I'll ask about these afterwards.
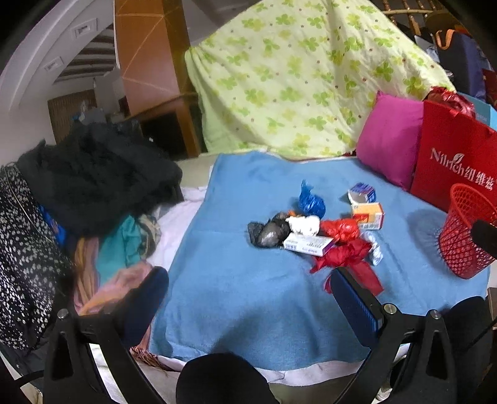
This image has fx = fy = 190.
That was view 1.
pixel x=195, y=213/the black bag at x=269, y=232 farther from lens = pixel x=195, y=213
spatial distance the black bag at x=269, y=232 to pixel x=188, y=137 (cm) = 83.8
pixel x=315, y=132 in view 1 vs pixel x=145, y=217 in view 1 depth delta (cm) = 35.7
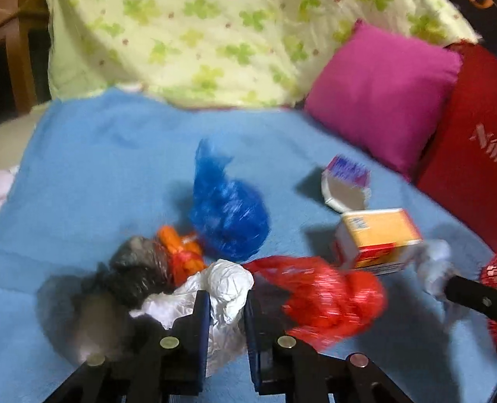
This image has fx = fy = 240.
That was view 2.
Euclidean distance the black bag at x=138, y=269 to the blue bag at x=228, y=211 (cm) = 8.2
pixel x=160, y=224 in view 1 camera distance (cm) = 62.5
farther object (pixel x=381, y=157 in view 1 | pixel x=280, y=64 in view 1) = pixel x=280, y=64 in view 1
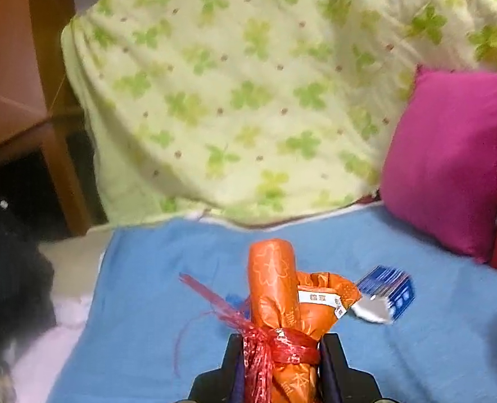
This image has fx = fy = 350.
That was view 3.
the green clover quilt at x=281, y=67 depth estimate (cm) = 103.3
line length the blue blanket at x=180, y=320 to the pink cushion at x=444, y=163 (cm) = 53.8
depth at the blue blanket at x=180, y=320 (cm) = 54.7
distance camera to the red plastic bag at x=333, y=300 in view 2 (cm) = 13.4
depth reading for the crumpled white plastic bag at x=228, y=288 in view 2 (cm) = 11.4
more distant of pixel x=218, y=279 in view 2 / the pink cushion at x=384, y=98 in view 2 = pink cushion at x=384, y=98 in view 2
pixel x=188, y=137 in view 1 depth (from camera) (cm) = 99.0
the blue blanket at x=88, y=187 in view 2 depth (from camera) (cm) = 28.1
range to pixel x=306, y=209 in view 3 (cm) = 92.5
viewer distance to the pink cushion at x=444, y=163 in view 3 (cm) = 54.3
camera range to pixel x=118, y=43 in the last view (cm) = 101.0
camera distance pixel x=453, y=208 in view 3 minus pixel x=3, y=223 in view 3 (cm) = -24.6
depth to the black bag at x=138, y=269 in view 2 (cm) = 15.5
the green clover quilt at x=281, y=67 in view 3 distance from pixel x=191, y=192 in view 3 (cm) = 48.0
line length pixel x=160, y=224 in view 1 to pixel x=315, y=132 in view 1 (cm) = 89.1
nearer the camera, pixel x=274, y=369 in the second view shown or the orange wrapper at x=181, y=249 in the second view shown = pixel x=274, y=369 in the second view shown
